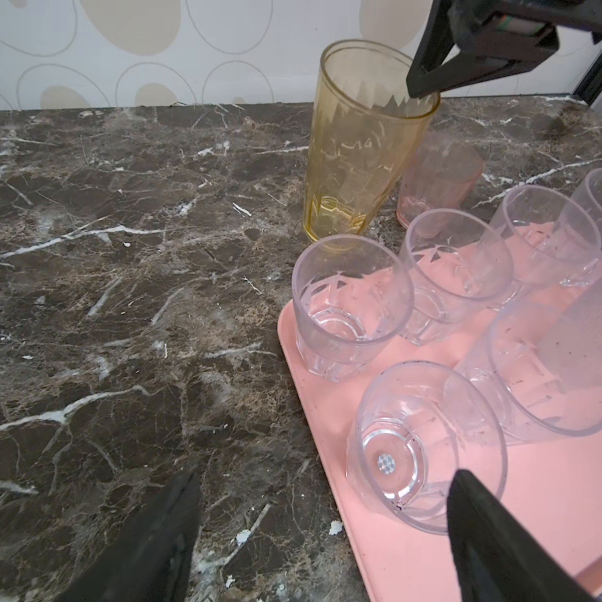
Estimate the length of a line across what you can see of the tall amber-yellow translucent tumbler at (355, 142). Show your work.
Actual size ≈ 7.7 cm
Edges: (310, 136), (413, 150)
Size in pixels = √((413 - 310)² + (150 - 136)²) = 104 px
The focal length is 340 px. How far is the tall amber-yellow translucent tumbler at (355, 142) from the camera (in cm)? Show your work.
Depth = focal length × actual size / size in pixels = 340 × 7.7 / 104 = 25.2 cm
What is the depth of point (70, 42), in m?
0.400
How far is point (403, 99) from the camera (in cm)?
26.2
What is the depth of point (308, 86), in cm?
51.4
